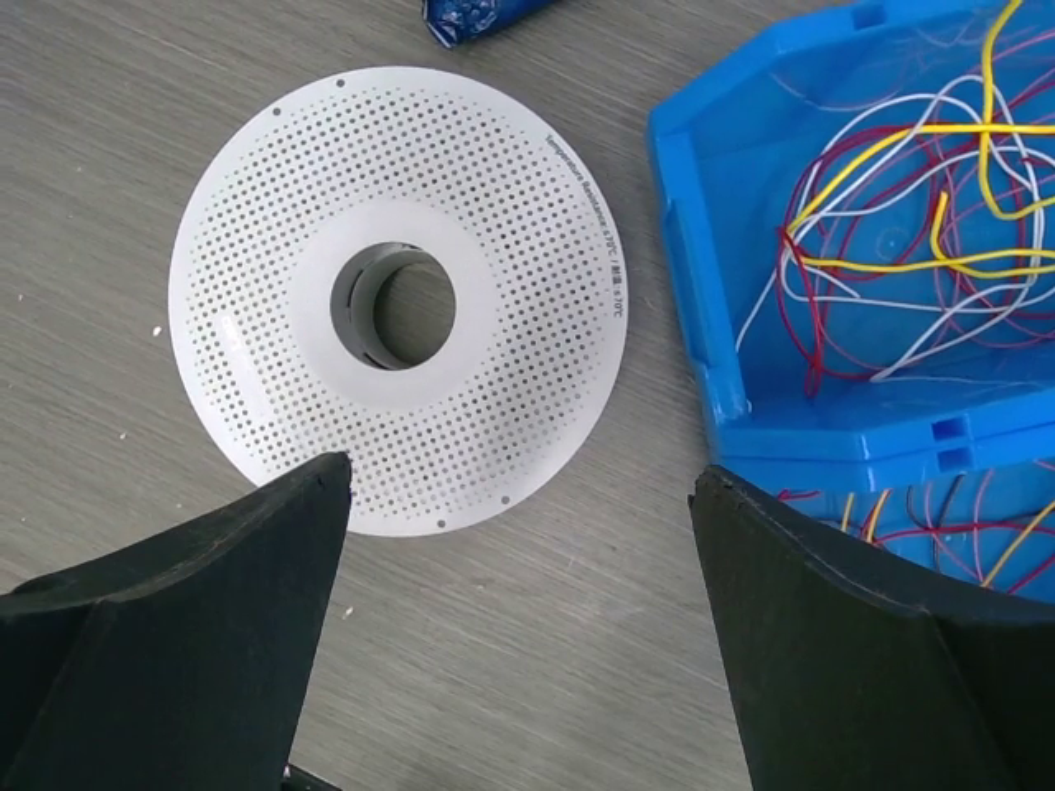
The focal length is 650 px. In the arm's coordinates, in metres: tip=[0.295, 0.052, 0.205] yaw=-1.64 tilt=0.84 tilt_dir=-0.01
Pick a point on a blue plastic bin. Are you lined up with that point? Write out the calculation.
Blue plastic bin: at (734, 140)
Where the gripper would land if lowered vertically: (541, 428)
Offset right in the picture ≈ 0.089 m
Offset up in the picture ≈ 0.134 m
Picture right, in the arm's axes = (cos(yaw), sin(yaw)) = (cos(-1.64), sin(-1.64)) = (-0.069, -0.998)
Picture up, in the arm's axes = (-sin(yaw), cos(yaw)) = (0.998, -0.069)
Move = offset right * picture right + offset up * picture up = 0.089 * (-0.069, -0.998) + 0.134 * (0.998, -0.069) = (0.128, -0.098) m
New position = tip + move = (0.295, 0.052) + (0.128, -0.098) = (0.423, -0.046) m
Length of the move = sqrt(0.128^2 + (-0.098)^2) = 0.161 m
Lined up (within 0.02 m)? 0.161 >= 0.02, so no
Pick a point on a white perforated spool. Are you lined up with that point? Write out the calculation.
White perforated spool: at (419, 157)
Where the gripper would land if lowered vertically: (541, 428)
Offset right in the picture ≈ -0.052 m
Offset up in the picture ≈ 0.113 m
Picture right, in the arm's axes = (cos(yaw), sin(yaw)) = (cos(-1.64), sin(-1.64)) = (-0.069, -0.998)
Picture up, in the arm's axes = (-sin(yaw), cos(yaw)) = (0.998, -0.069)
Move = offset right * picture right + offset up * picture up = -0.052 * (-0.069, -0.998) + 0.113 * (0.998, -0.069) = (0.116, 0.044) m
New position = tip + move = (0.295, 0.052) + (0.116, 0.044) = (0.411, 0.096) m
Length of the move = sqrt(0.116^2 + 0.044^2) = 0.124 m
Lined up (within 0.02 m)? 0.124 >= 0.02, so no
